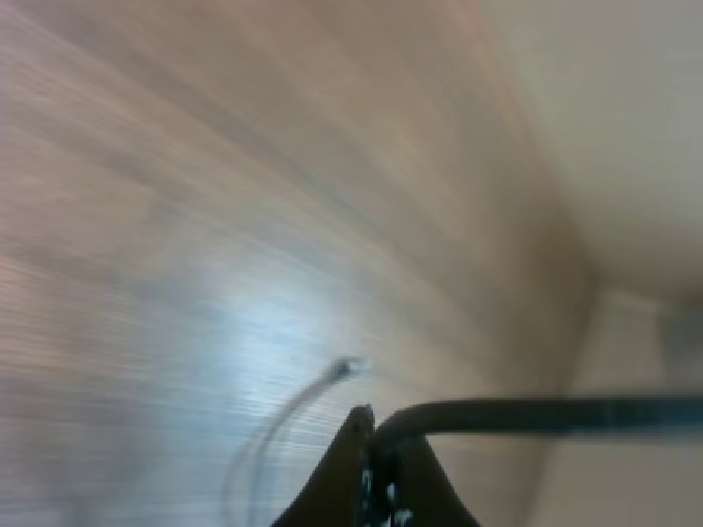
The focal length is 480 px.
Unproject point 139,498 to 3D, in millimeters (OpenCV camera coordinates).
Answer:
(-119, 132, 274)

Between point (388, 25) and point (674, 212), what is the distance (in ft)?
1.647

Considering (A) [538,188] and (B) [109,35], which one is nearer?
(B) [109,35]

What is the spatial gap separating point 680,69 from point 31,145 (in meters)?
0.486

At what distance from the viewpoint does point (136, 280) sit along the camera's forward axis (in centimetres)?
24.9

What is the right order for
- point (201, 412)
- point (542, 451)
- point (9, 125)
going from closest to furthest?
point (9, 125) → point (201, 412) → point (542, 451)

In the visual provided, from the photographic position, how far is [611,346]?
3.068 ft

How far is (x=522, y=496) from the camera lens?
79.8 centimetres

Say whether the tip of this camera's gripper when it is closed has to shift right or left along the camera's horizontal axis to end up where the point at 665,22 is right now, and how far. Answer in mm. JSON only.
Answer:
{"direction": "right", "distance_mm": 250}

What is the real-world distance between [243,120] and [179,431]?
0.184 meters

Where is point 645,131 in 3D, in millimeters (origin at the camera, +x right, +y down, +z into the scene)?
(320, -145, 492)

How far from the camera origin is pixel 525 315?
643 mm

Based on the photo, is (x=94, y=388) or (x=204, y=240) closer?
(x=94, y=388)

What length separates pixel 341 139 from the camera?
332 millimetres

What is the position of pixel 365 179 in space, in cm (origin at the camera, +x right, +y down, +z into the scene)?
(1.1, -6.3, 35.7)

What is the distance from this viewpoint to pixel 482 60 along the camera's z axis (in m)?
0.442

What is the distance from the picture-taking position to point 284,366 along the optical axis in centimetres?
33.6

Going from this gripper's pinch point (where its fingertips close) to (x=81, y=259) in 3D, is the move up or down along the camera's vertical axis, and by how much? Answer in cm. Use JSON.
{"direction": "up", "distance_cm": 3.6}

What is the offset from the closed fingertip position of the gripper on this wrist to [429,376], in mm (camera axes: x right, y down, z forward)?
(75, 83, 390)

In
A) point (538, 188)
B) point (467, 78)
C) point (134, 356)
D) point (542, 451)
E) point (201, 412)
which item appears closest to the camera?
point (134, 356)

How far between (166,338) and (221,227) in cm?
6.8

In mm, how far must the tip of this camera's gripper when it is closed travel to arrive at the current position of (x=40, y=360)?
196

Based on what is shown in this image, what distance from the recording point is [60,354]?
23.0 centimetres

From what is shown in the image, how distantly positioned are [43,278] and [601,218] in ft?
2.329

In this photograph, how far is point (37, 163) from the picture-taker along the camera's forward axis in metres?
0.209

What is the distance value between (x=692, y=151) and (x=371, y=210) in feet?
1.268

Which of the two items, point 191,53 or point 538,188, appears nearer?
point 191,53
